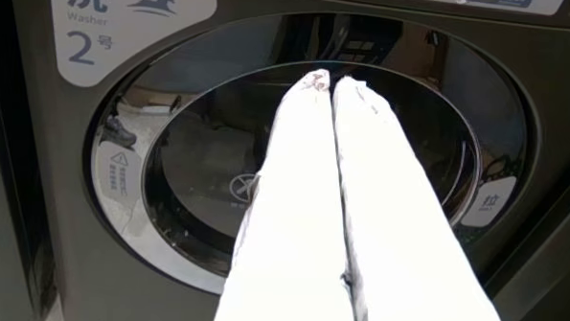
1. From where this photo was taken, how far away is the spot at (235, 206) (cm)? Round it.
82cm
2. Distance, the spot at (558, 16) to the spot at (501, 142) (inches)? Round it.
7in
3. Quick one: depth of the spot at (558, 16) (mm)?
586mm
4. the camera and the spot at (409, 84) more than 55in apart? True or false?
false
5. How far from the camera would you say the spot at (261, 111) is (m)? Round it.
0.69m
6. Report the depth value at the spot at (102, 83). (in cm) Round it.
64cm
